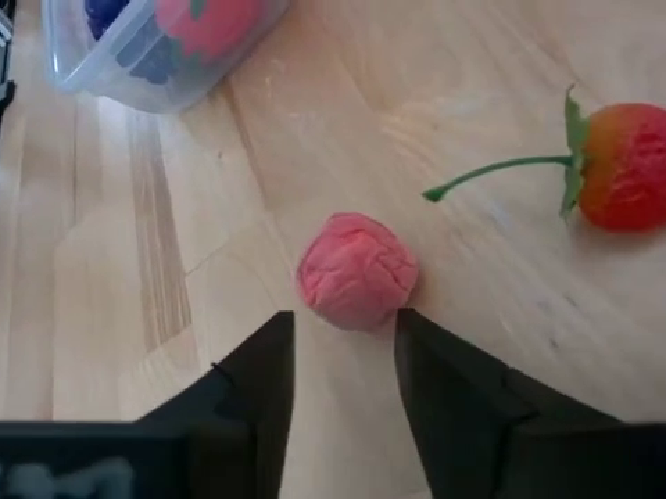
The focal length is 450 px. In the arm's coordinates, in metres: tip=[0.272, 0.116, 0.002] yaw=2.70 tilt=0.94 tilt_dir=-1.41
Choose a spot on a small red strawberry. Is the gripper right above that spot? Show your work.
Small red strawberry: at (638, 164)
Spot straight below the gripper: (343, 328)
Offset right in the picture ≈ 0.064 m
Offset up in the picture ≈ 0.023 m
Picture right, in the arm's axes = (cos(yaw), sin(yaw)) = (cos(2.70), sin(2.70)) = (-0.904, 0.427)
Picture up, in the arm's axes = (-sin(yaw), cos(yaw)) = (-0.427, -0.904)
Move = offset right × picture right + offset up × picture up = 0.064 × (-0.904, 0.427) + 0.023 × (-0.427, -0.904) = (-0.068, 0.007) m
Goal = tip + move = (0.272, 0.116) + (-0.068, 0.007) = (0.204, 0.123) m
Distance to move = √((-0.068)² + 0.007²) = 0.068 m
Lined up (within 0.02 m)? 0.068 ≥ 0.02, so no
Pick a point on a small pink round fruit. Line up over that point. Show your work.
Small pink round fruit: at (358, 268)
Spot straight below the gripper: (343, 328)
Offset right in the picture ≈ 0.009 m
Offset up in the picture ≈ 0.012 m
Picture right, in the arm's axes = (cos(yaw), sin(yaw)) = (cos(2.70), sin(2.70)) = (-0.904, 0.427)
Picture up, in the arm's axes = (-sin(yaw), cos(yaw)) = (-0.427, -0.904)
Move = offset right × picture right + offset up × picture up = 0.009 × (-0.904, 0.427) + 0.012 × (-0.427, -0.904) = (-0.013, -0.007) m
Goal = tip + move = (0.272, 0.116) + (-0.013, -0.007) = (0.259, 0.109) m
Distance to move = √((-0.013)² + (-0.007)²) = 0.015 m
Lined up already (within 0.02 m)? 0.015 < 0.02, so yes
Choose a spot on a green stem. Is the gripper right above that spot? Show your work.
Green stem: at (434, 193)
Spot straight below the gripper: (343, 328)
Offset right in the picture ≈ 0.021 m
Offset up in the picture ≈ 0.037 m
Picture right, in the arm's axes = (cos(yaw), sin(yaw)) = (cos(2.70), sin(2.70)) = (-0.904, 0.427)
Picture up, in the arm's axes = (-sin(yaw), cos(yaw)) = (-0.427, -0.904)
Move = offset right × picture right + offset up × picture up = 0.021 × (-0.904, 0.427) + 0.037 × (-0.427, -0.904) = (-0.035, -0.024) m
Goal = tip + move = (0.272, 0.116) + (-0.035, -0.024) = (0.237, 0.092) m
Distance to move = √((-0.035)² + (-0.024)²) = 0.042 m
Lined up (within 0.02 m)? 0.042 ≥ 0.02, so no
